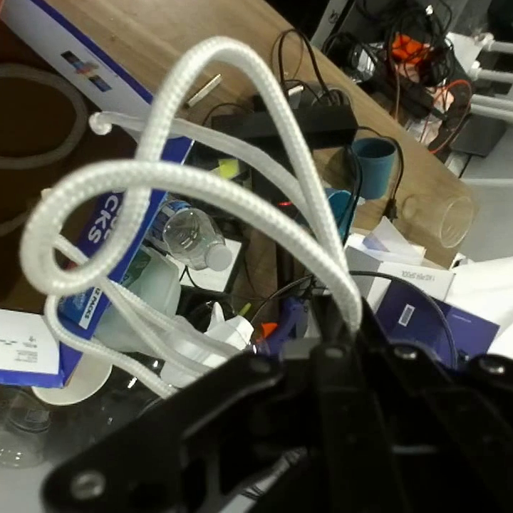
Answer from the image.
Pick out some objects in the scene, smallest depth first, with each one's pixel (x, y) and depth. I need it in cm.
clear plastic bottle: [186, 232]; 58.5 cm
blue cup: [343, 211]; 77.5 cm
blue cardboard box: [403, 314]; 77.9 cm
white paper: [354, 241]; 84.2 cm
blue cup: [375, 157]; 85.7 cm
white paper: [385, 238]; 87.7 cm
white box: [436, 283]; 89.4 cm
clear plastic cup: [449, 219]; 93.7 cm

